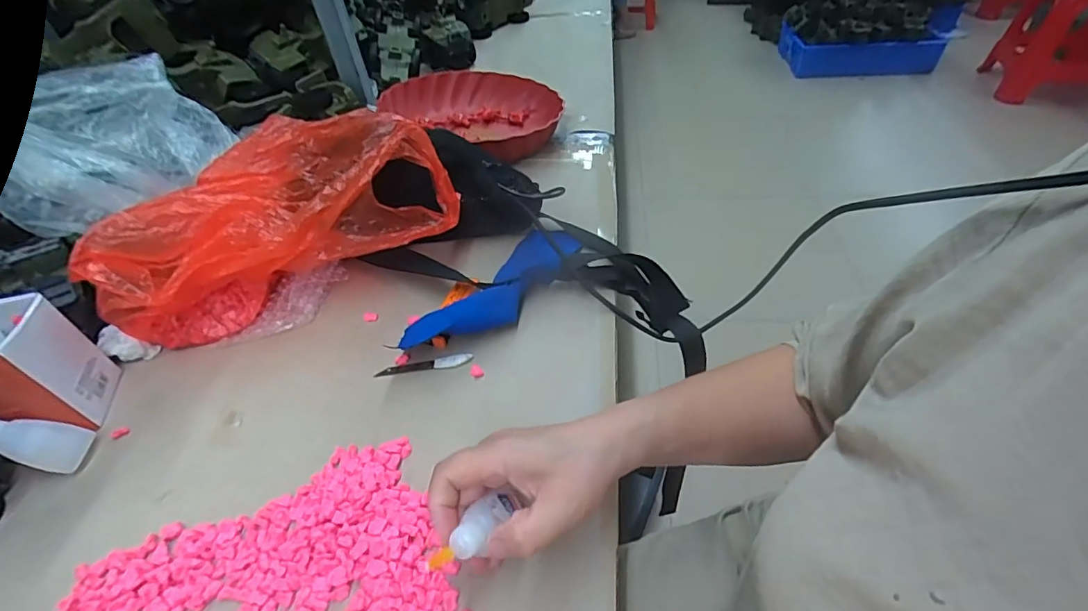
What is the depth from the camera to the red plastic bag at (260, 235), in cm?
47.7
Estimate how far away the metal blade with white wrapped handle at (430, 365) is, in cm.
43.2
